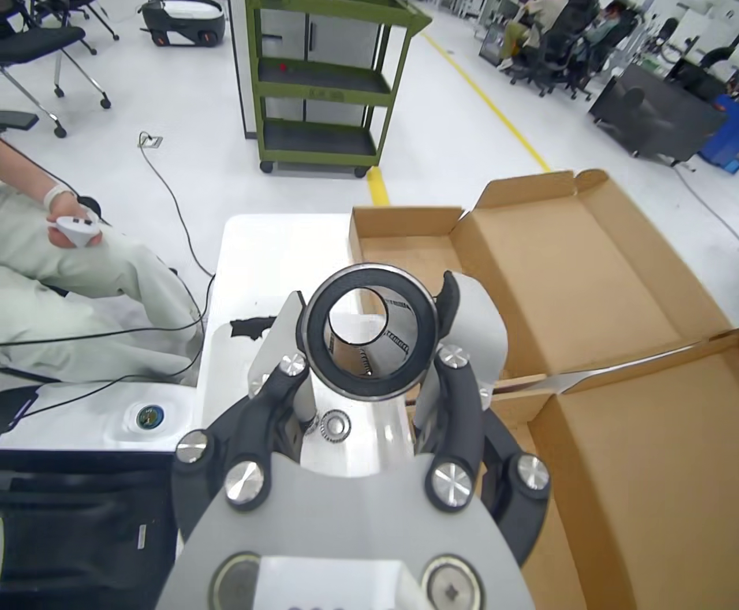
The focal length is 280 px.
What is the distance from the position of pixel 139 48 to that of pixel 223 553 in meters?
3.630

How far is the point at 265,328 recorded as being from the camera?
314 millimetres

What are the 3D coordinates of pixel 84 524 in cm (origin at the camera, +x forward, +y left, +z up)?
(45.8, 51.3, -43.8)

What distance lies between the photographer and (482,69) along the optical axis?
2.955 metres

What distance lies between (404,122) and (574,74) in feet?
8.359

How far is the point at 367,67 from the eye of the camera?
139.6cm

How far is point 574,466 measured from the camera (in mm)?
289

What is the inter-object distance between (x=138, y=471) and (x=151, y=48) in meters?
3.348

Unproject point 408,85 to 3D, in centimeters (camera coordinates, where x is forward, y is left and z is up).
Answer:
(237.7, -45.0, 184.2)

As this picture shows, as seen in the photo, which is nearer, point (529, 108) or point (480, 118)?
point (480, 118)

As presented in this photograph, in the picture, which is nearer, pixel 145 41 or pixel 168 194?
pixel 168 194

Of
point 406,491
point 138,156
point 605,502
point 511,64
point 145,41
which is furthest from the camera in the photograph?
point 511,64

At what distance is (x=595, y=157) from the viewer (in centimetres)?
222.3

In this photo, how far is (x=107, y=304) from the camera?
97.4 cm

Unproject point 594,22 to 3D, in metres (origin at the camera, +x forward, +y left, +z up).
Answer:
(2.398, -2.416, 2.736)

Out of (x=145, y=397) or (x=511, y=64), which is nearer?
(x=145, y=397)

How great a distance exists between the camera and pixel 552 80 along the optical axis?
282.8 cm

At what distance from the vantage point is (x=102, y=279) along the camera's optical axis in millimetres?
575

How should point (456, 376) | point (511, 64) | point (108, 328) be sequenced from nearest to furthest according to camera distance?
point (456, 376)
point (108, 328)
point (511, 64)

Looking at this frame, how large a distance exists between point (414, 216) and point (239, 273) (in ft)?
1.031

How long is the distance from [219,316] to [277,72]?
1.359 meters

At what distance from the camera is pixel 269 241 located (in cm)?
49.3

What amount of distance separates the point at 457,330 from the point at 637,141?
11.575 feet
